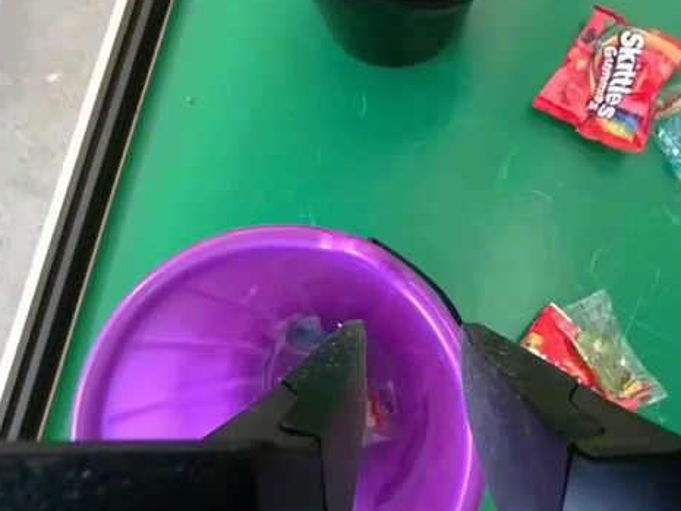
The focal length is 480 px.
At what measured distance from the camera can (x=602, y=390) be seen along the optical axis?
0.29m

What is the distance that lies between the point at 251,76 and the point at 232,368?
0.21 meters

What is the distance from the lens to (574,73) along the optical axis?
1.042ft

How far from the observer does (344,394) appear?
0.07m

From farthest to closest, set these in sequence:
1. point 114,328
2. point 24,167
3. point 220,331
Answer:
1. point 24,167
2. point 220,331
3. point 114,328

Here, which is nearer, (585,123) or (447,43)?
(585,123)

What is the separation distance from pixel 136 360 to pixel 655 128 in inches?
13.69

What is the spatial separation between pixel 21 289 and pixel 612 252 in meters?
1.40

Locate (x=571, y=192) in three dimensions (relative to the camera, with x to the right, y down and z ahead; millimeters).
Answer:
(159, -43, 316)

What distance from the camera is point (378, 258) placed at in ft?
0.61

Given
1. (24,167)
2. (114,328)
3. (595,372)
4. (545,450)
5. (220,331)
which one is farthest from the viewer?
(24,167)

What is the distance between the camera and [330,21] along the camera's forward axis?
0.32 meters

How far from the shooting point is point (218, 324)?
26.2 cm

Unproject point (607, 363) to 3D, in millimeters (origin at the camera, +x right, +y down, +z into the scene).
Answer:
(172, 70, 294)

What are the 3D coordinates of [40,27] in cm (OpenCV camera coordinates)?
(-82.8, -63.2, 136.4)

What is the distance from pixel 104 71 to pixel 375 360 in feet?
0.93

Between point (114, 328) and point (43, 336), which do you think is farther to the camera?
point (43, 336)

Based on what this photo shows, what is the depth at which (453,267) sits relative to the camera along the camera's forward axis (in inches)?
12.61

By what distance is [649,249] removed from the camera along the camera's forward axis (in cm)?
30.5

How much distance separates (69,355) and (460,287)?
0.28m

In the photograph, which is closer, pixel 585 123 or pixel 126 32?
pixel 585 123

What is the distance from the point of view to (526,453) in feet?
0.23

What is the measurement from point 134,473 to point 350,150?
1.042 feet
